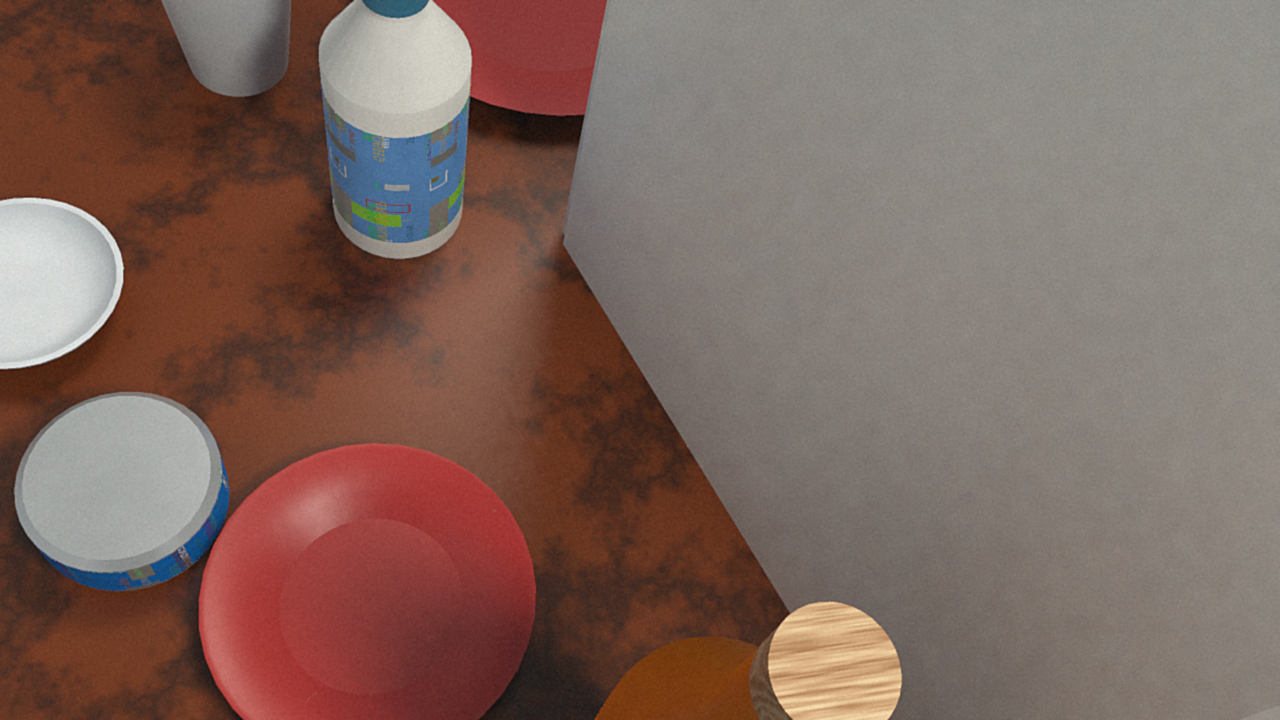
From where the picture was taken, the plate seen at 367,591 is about 0.55 metres away.
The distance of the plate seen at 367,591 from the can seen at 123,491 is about 0.11 metres.
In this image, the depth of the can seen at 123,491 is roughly 0.52 metres.
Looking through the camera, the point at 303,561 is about 0.55 metres away.
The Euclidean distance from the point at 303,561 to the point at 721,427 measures 0.20 metres.
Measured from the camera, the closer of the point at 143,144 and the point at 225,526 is the point at 225,526.
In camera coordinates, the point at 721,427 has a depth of 0.57 metres.
